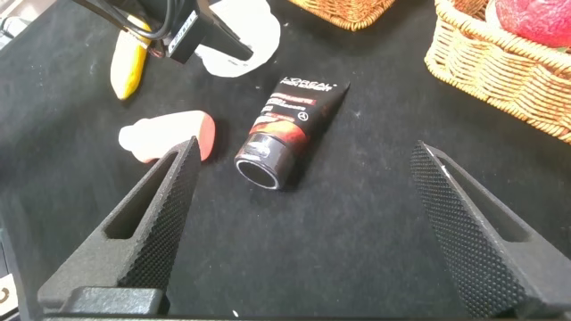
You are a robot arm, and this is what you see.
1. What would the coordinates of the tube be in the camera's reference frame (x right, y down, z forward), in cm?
[1.3, -4.7, 26.1]
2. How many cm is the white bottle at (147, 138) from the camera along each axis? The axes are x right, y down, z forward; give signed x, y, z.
[-14.6, -2.7, 31.1]
